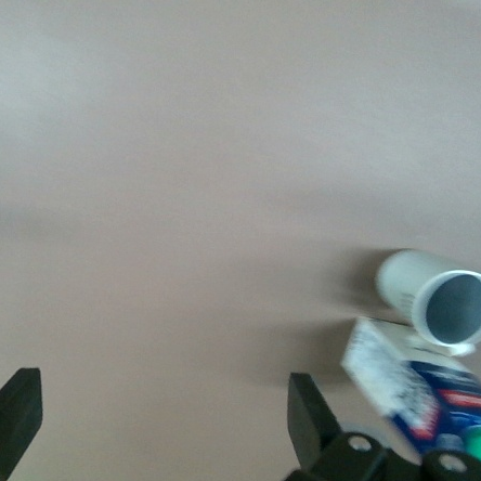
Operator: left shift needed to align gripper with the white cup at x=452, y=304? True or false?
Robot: false
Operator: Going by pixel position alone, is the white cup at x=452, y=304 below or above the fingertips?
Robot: above
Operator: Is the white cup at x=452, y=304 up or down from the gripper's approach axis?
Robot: down
